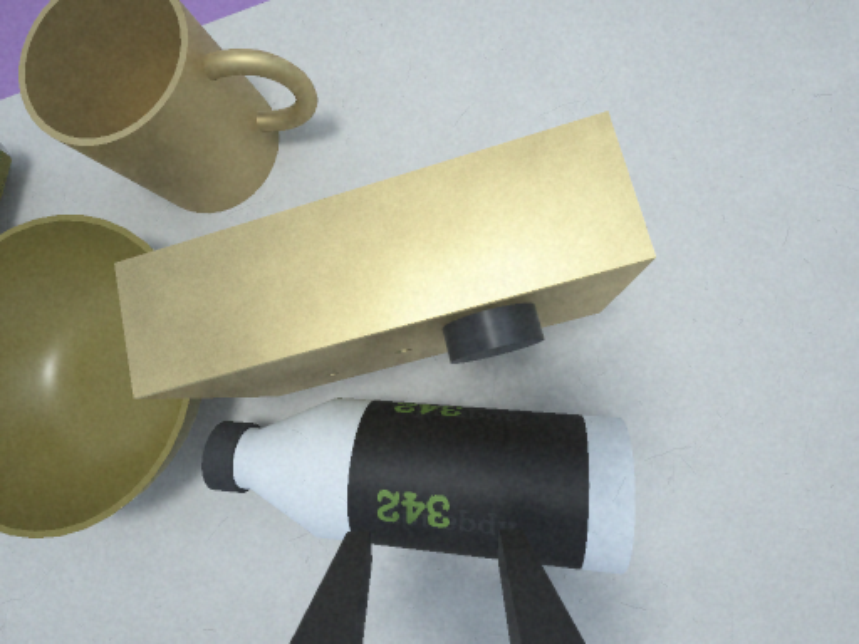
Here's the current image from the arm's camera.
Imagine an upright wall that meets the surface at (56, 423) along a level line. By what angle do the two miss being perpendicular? approx. 36°
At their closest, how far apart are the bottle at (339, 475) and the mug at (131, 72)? approx. 11.2 centimetres
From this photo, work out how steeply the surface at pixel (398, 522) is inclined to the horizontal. approx. 29°
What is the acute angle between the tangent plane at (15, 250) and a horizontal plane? approx. 73°
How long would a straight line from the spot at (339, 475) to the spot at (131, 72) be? approx. 22.6 centimetres
